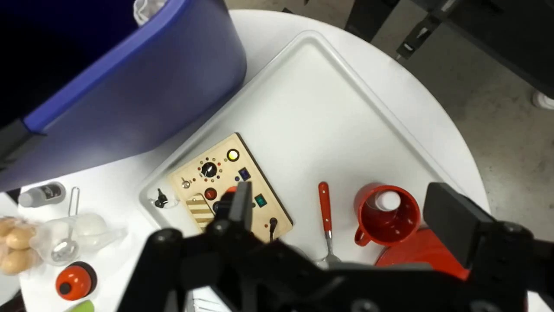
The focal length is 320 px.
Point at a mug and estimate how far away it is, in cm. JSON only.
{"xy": [385, 226], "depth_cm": 53.8}
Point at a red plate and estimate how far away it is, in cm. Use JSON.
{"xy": [422, 248], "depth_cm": 55.2}
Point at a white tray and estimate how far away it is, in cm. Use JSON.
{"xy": [322, 132], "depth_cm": 57.6}
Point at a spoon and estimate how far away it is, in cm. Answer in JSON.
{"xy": [323, 191], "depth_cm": 57.2}
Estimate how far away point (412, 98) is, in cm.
55.4
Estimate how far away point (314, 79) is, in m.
0.574
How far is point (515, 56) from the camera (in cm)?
39.6
